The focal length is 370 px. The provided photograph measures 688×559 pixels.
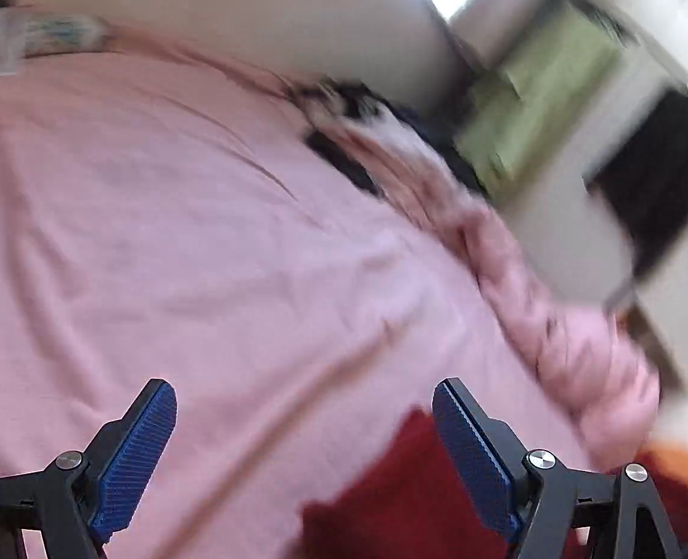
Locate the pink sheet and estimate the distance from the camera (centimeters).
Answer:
(94, 235), 22.0 centimeters

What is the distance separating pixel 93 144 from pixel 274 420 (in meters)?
0.307

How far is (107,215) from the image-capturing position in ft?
0.797

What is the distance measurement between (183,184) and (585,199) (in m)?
1.579

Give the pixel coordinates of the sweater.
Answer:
(400, 535)

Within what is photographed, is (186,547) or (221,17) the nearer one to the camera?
(186,547)

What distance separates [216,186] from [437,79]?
138.0 cm

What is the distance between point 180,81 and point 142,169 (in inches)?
12.22

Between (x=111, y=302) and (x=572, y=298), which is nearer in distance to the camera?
(x=111, y=302)

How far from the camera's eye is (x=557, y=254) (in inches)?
56.18

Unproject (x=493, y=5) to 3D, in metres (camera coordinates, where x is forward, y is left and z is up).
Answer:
(1.028, -0.599, 1.021)

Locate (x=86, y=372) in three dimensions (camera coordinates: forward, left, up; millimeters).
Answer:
(152, 131, -49)

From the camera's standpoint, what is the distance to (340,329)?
0.351 meters

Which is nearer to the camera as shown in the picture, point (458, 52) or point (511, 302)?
point (511, 302)

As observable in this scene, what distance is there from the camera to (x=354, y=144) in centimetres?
84.8

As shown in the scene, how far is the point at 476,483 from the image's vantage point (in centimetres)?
7.7

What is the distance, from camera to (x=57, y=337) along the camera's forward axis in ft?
0.499

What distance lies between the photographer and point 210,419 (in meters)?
0.189

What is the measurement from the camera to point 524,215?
1478 mm
